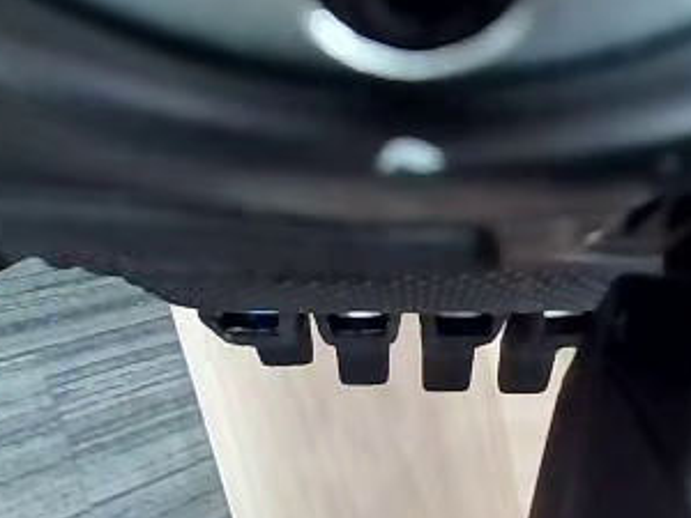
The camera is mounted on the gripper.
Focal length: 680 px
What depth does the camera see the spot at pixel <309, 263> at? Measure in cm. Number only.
7.2
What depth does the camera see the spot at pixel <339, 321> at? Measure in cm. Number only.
12.6
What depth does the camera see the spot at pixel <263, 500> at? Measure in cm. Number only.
61.1
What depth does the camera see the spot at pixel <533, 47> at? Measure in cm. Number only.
4.9
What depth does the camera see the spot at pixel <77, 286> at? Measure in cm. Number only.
60.4
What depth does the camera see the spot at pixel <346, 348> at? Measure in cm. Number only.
13.5
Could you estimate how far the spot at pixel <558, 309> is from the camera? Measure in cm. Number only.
10.0
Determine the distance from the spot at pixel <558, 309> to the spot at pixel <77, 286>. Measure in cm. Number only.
56.5
